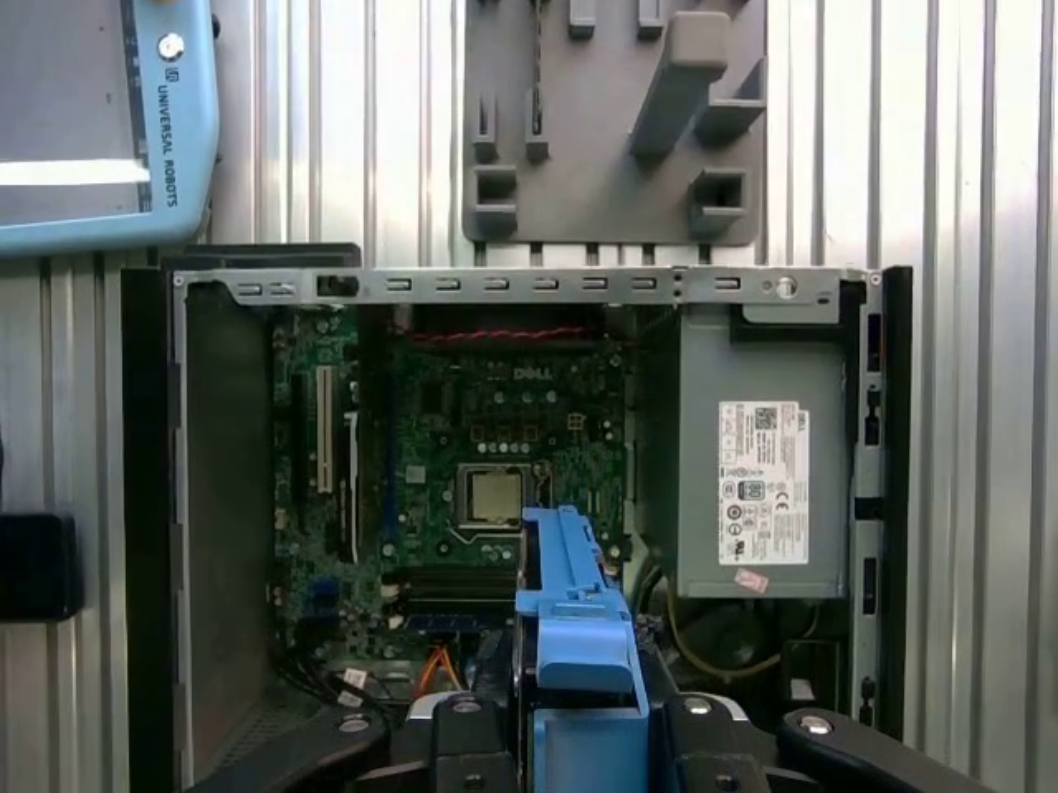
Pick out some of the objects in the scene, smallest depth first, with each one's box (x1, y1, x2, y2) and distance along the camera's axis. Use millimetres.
- computer processor: [453, 463, 532, 542], 447 mm
- green computer motherboard: [273, 309, 628, 662], 452 mm
- black smartphone: [0, 514, 83, 623], 463 mm

